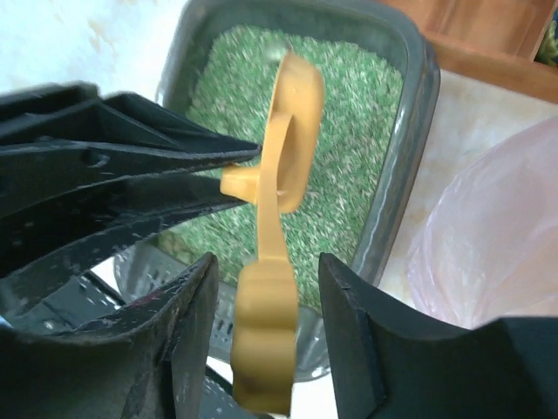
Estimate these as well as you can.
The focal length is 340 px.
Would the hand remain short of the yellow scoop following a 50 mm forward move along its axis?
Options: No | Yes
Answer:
No
